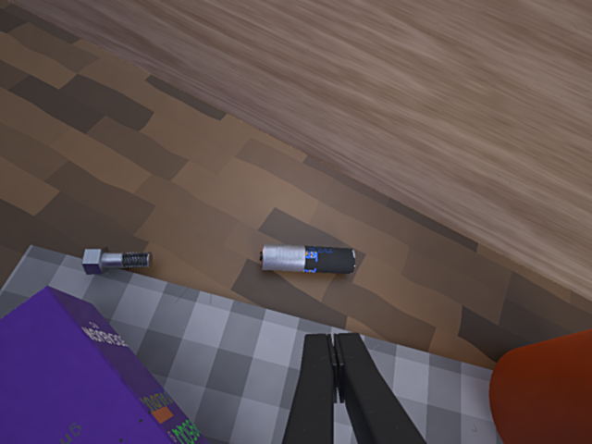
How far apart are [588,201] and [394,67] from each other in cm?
32.1

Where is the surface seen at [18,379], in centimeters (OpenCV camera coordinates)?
(-9.3, 5.3, 10.6)

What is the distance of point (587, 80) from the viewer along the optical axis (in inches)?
12.84

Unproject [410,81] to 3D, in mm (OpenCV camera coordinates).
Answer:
(150, -184, 417)

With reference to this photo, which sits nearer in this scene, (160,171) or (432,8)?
(160,171)

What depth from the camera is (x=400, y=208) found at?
8.08 inches

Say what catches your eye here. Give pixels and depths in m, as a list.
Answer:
- bolt (106,261): 0.155 m
- battery (307,258): 0.168 m

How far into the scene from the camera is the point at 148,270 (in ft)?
0.55

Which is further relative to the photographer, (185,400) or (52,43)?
(52,43)

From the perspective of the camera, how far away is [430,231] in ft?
0.66

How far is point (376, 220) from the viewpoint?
0.653ft

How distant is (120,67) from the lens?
223 millimetres

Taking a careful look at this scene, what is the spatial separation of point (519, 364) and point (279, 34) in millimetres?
469

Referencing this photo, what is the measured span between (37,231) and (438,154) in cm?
49.2

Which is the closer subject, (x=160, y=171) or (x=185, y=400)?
(x=185, y=400)

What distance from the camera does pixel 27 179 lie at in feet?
0.59

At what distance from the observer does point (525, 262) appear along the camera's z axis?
1.933 feet

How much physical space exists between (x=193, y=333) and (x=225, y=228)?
58 mm
